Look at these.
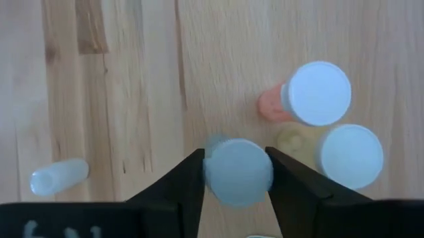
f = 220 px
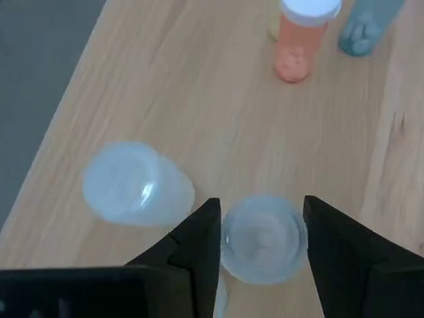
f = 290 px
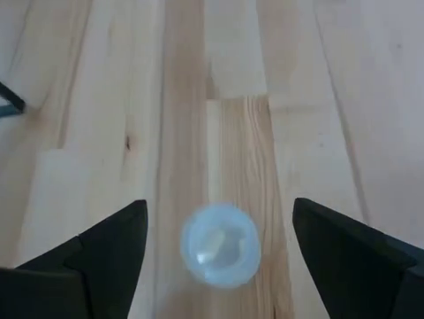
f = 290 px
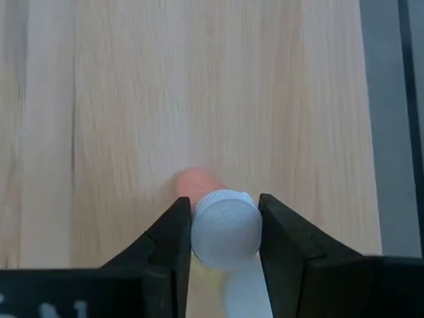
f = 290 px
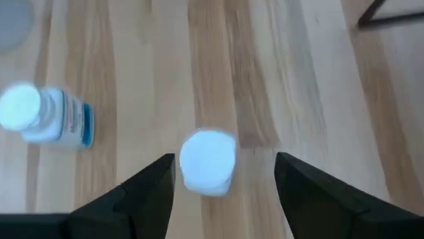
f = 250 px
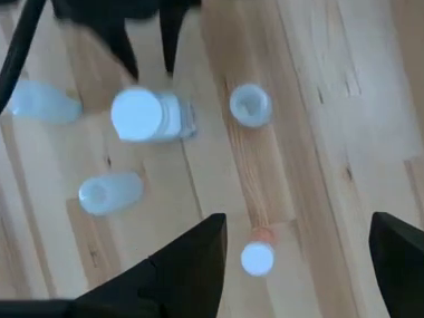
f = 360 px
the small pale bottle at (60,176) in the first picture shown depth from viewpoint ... 0.232 m
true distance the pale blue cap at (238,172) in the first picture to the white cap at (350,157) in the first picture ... 0.048 m
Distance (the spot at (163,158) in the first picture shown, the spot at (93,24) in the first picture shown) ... 0.202 m
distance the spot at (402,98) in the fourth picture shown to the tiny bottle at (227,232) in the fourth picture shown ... 1.628 m
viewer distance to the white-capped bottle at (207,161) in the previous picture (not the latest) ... 0.167 m
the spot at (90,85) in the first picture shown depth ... 0.290 m
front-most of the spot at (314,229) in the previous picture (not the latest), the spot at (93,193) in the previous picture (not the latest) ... The spot at (314,229) in the previous picture (not the latest)
